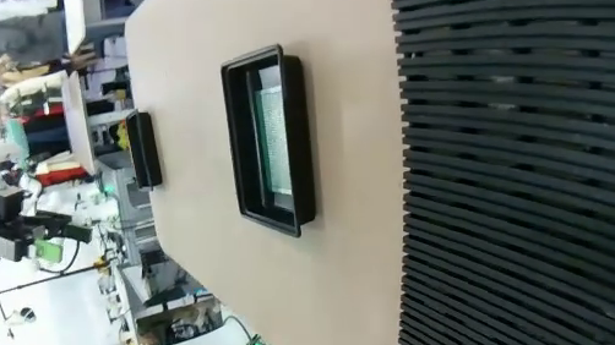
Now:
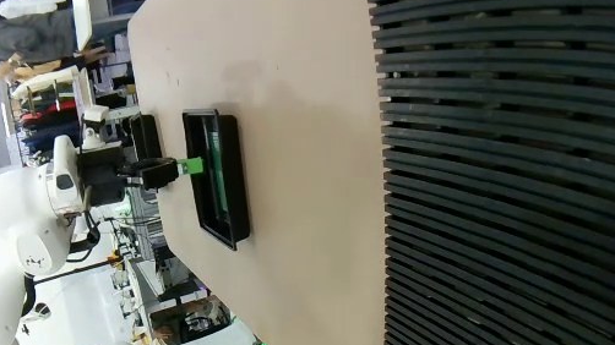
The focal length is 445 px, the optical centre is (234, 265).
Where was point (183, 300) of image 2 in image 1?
[170, 306]
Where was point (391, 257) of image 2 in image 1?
[409, 255]
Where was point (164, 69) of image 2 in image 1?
[165, 70]
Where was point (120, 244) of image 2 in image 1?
[107, 249]
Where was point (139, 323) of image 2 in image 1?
[125, 329]
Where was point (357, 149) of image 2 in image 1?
[371, 149]
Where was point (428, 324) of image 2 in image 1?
[444, 318]
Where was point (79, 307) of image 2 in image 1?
[65, 312]
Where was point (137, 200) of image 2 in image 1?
[126, 203]
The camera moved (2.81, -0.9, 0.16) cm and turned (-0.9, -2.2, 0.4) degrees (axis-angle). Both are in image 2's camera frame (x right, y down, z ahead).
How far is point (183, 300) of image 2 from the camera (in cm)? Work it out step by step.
In image 1: (170, 306)
Lens distortion: small
With the camera's turn undone = (170, 306) rotated by (0.9, 2.2, -0.4) degrees = (188, 299)
Shift in x = 188 - 183 = 5 px, too small to triangulate
Depth ~ 288.0 cm
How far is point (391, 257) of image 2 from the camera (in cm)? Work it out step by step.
In image 1: (409, 255)
Lens distortion: too large to triangulate
Depth ~ 30.9 cm
